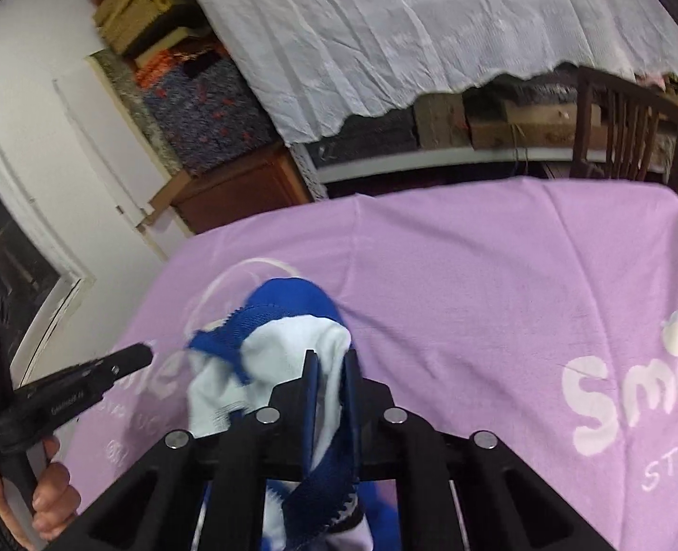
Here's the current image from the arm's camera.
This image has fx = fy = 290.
The distance from the camera to the spot at pixel <533, 263> is 22.3 centimeters.
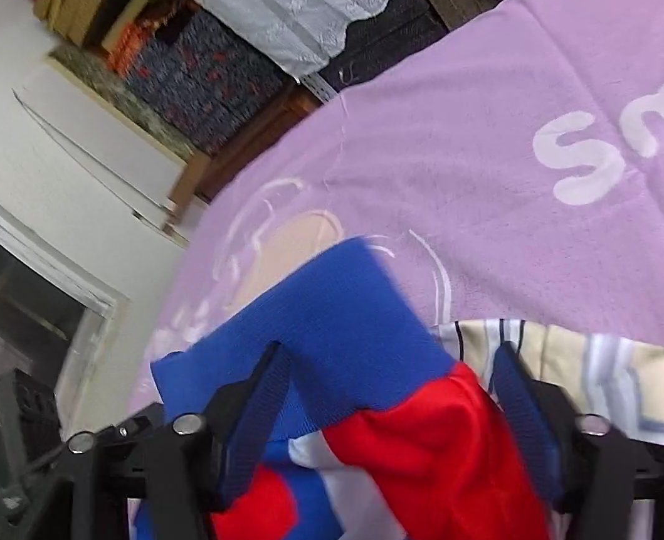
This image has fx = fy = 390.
The distance from the camera to the spot at pixel <109, 157> is 119.4 centimeters.
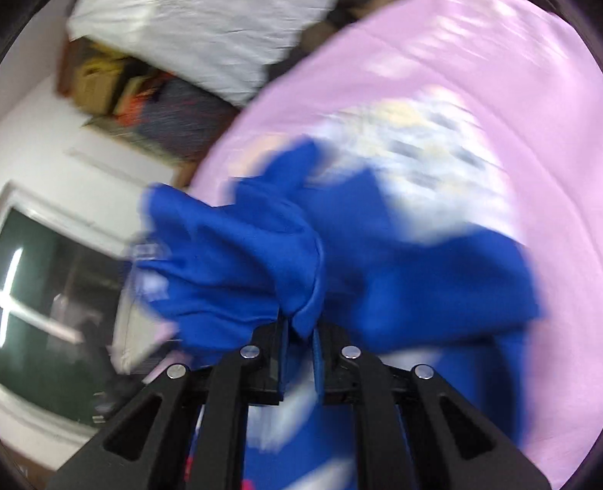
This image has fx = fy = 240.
The distance from the camera to the spot at pixel <400, 351> is 10.2 centimeters.
